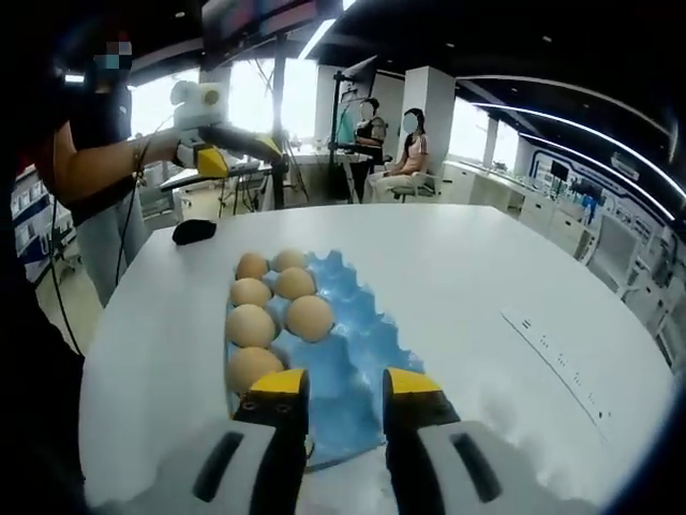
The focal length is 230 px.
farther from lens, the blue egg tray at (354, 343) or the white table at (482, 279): white table
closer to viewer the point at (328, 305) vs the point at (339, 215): point at (328, 305)
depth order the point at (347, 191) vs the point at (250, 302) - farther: point at (347, 191)
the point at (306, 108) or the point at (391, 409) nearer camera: point at (391, 409)
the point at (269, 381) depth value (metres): 0.09
